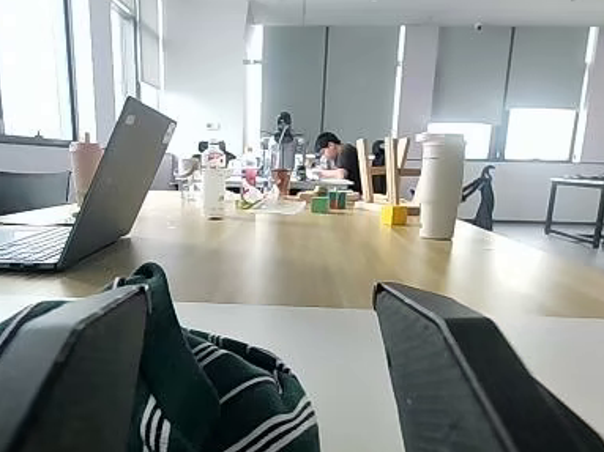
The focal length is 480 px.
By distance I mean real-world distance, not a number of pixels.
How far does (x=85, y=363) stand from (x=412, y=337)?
5.4cm

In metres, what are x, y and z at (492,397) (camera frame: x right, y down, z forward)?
(0.024, 0.022, 0.062)

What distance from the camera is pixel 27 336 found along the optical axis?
64mm

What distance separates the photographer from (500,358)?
68 millimetres

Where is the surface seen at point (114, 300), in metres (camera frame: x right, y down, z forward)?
(-0.034, 0.013, 0.082)

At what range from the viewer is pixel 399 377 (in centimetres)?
9.0

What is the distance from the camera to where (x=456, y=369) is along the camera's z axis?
0.068m

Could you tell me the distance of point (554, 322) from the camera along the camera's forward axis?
0.474 meters

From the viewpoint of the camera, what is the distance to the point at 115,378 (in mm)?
78

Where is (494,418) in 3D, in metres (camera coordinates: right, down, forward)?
(0.024, 0.024, 0.060)

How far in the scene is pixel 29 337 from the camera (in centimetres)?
6.4

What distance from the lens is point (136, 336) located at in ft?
0.300

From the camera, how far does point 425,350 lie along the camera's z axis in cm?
7.8
